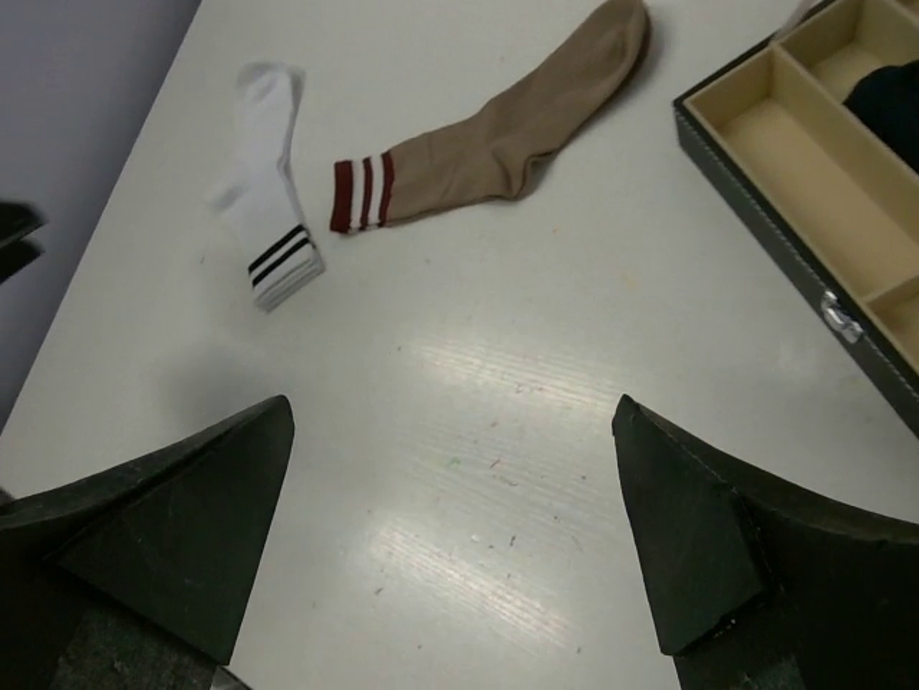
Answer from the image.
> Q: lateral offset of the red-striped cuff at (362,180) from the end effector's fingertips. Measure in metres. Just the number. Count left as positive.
0.097
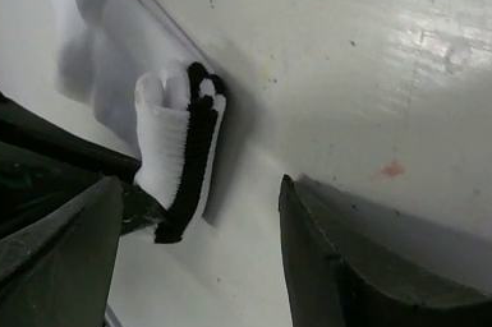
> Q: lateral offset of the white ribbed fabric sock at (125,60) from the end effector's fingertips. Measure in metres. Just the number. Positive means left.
0.035
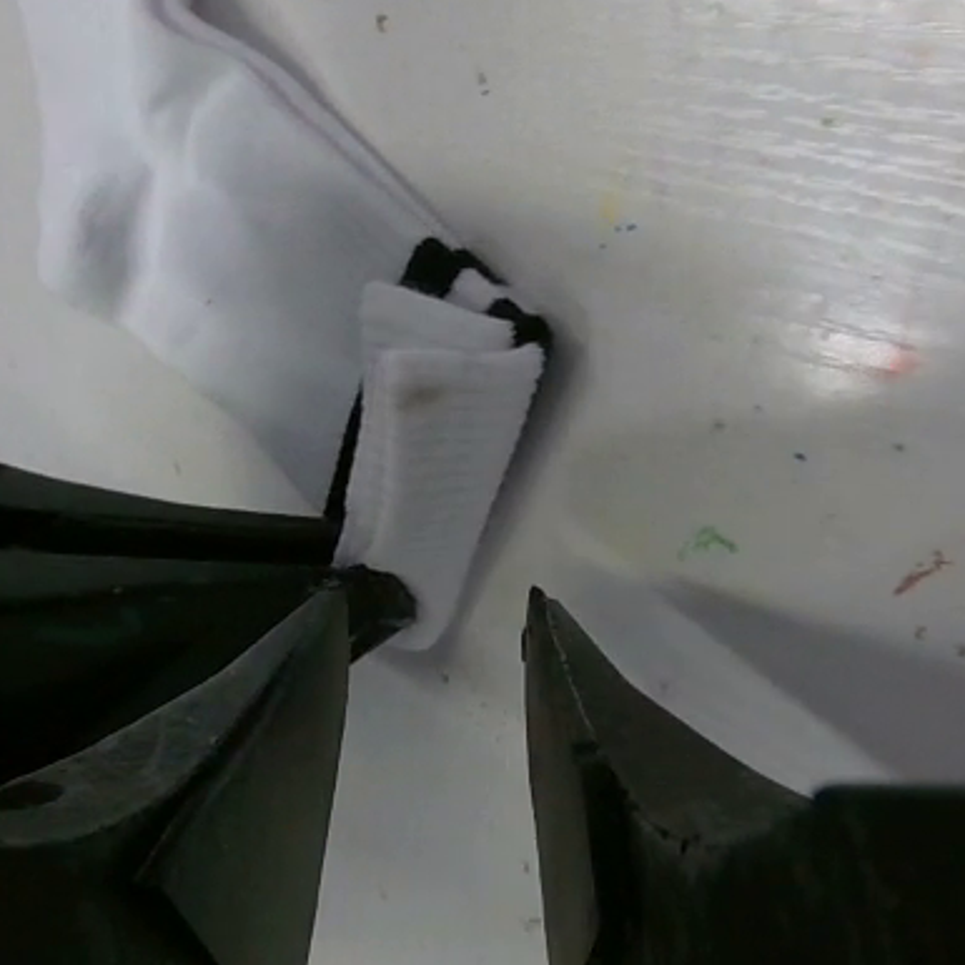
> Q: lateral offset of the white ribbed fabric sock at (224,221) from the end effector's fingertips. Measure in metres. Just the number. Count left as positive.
0.048
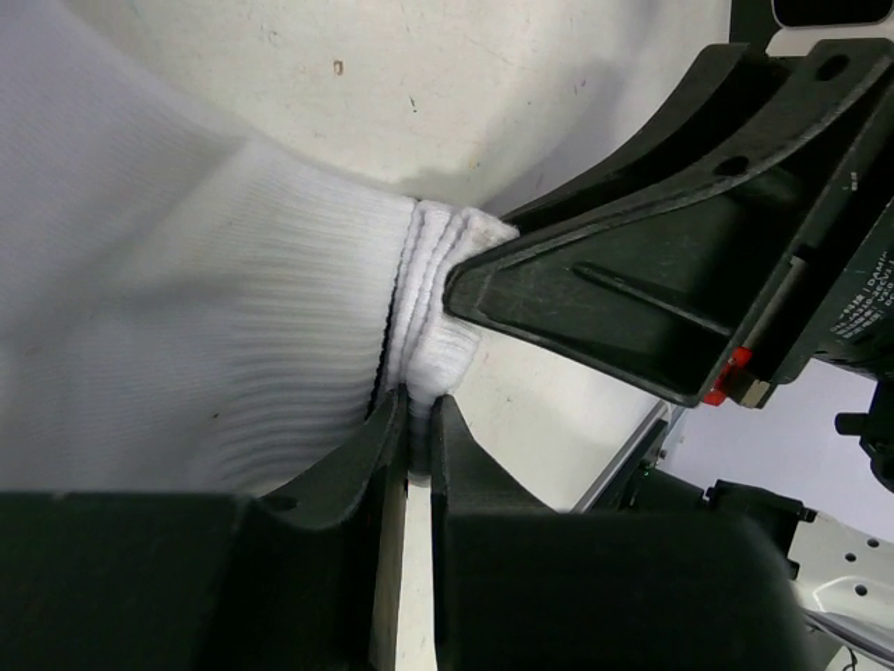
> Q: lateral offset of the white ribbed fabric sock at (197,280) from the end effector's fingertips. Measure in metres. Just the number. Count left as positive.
0.041
